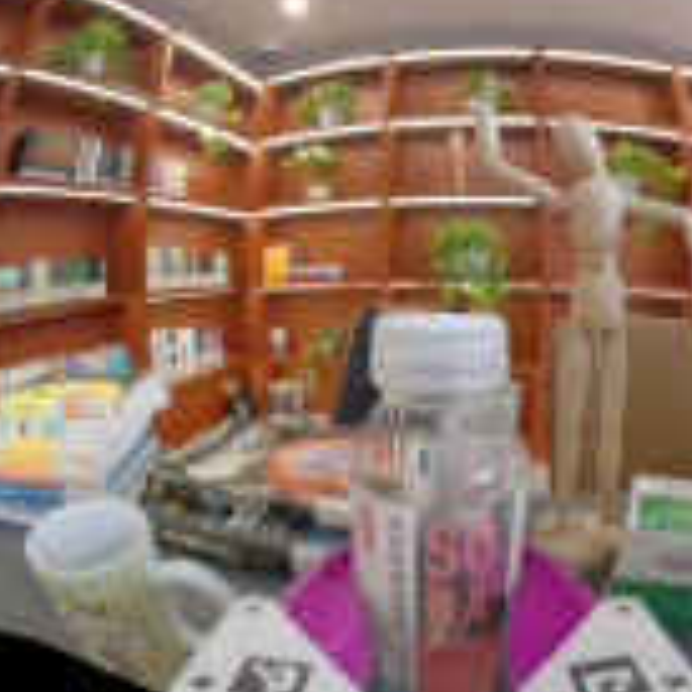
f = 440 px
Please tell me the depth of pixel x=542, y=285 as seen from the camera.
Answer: The estimated depth of pixel x=542, y=285 from the camera is 1.95 meters.
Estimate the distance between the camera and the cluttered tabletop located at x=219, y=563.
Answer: Seen from the camera, the cluttered tabletop located at x=219, y=563 lies at a depth of 0.31 meters.
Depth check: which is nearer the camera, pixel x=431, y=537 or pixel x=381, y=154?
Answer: Of pixel x=431, y=537 and pixel x=381, y=154, the one in front from the camera's view is pixel x=431, y=537.
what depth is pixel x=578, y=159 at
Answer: From where the picture was taken, pixel x=578, y=159 is about 0.24 meters away.
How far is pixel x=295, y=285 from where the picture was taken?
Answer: Seen from the camera, pixel x=295, y=285 lies at a depth of 2.46 meters.
